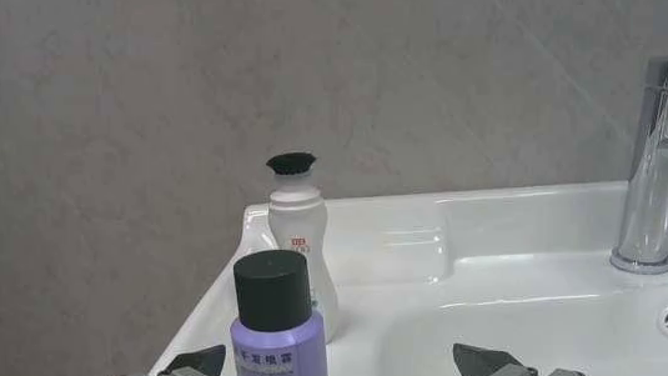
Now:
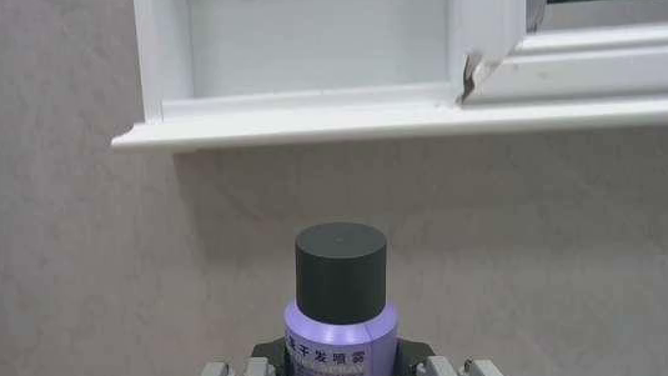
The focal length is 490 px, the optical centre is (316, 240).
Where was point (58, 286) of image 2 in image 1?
[10, 22]
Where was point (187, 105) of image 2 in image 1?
out of view
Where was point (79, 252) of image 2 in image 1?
out of view
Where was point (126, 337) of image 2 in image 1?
[94, 78]
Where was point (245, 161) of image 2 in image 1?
out of view
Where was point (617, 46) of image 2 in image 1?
out of view
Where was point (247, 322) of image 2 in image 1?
[226, 47]
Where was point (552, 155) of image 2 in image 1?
out of view
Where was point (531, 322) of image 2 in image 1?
[540, 23]
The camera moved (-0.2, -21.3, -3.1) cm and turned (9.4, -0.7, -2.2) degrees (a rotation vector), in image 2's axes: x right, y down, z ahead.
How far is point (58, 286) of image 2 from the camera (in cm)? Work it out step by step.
Match in image 1: (10, 22)
Lens distortion: small
Without the rotation = (10, 22) rotated by (-9.4, 0.7, 2.2) degrees = (42, 103)
Parallax in y = 103 - 286 = -183 px
Pixels from centre = 103 - 240 = -137 px
Depth = (focal length × move down - pixels from centre × move ahead) / parallax = (490 × (-21.3) - (-137) × (-3.1)) / (-183) = (-10437 - 424.7) / (-183) = -10861.7 / (-183) = 59.4 cm
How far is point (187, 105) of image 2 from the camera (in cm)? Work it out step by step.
Match in image 1: out of view, so can't triangulate
Depth ≈ 43.2 cm
